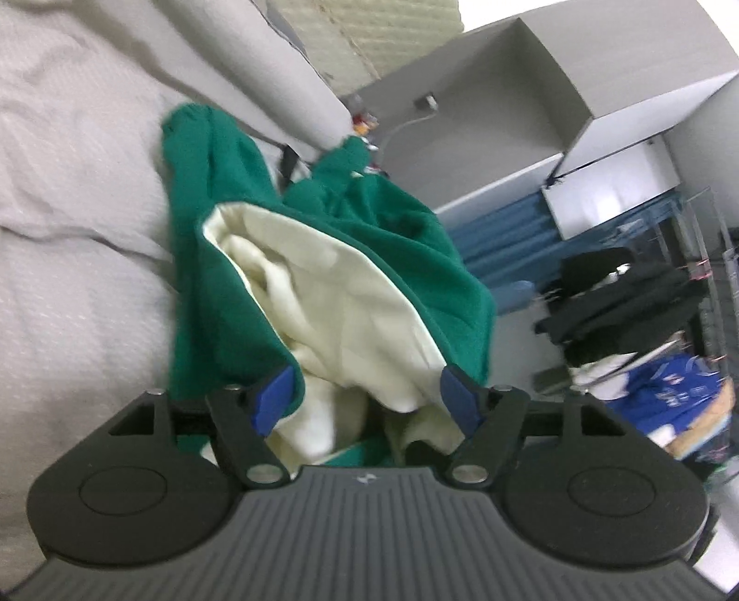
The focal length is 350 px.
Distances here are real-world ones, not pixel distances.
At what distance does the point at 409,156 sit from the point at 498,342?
1535mm

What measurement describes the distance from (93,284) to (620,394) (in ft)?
6.849

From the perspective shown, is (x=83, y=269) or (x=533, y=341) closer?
(x=83, y=269)

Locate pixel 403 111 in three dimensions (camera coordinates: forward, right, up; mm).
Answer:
(1401, 150, 840)

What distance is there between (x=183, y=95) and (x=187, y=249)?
208 millimetres

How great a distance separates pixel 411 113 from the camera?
4.650 ft

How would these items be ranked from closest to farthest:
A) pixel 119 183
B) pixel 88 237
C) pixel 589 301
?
1. pixel 88 237
2. pixel 119 183
3. pixel 589 301

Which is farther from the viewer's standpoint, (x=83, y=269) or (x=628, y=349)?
(x=628, y=349)

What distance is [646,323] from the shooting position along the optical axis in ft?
3.602

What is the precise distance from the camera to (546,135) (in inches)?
50.75

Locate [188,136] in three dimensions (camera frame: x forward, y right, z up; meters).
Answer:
(0.238, -0.149, 0.133)

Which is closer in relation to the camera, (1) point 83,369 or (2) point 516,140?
(1) point 83,369

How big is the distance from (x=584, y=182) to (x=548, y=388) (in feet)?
4.553

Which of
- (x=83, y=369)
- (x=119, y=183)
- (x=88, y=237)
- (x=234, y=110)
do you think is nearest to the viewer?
(x=83, y=369)

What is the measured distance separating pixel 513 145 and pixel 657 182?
152.5cm

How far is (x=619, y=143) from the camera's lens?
54.85 inches

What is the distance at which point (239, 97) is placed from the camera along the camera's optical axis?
1.186 ft

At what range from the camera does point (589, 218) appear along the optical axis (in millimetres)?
2001

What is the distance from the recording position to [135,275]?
177 mm

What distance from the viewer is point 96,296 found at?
147 millimetres

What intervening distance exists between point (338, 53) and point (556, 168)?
123.7cm

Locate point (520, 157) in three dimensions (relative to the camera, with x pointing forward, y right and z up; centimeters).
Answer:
(134.5, 65.9, 61.9)

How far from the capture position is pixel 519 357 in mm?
2379
